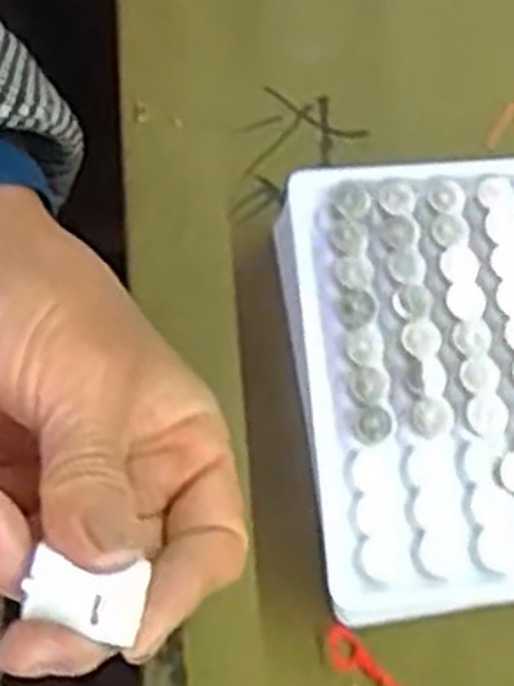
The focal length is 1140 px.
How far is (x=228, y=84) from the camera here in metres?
0.40

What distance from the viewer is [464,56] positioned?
41.2cm

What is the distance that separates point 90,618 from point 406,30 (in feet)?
0.81

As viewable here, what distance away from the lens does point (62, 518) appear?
269mm

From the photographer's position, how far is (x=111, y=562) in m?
0.26

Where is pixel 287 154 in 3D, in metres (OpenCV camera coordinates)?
(0.011, -0.066, 0.393)

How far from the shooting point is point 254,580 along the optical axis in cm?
33.9

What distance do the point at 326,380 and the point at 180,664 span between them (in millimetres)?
89

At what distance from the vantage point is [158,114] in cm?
39.3

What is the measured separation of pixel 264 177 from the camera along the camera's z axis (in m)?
0.39

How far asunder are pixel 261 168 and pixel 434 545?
0.469 feet

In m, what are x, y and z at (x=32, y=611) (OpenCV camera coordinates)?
(-0.051, 0.060, 0.269)

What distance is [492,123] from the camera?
40.0cm

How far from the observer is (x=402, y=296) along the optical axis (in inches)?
13.25

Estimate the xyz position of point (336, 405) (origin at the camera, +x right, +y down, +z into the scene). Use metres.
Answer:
(0.023, 0.017, 0.333)
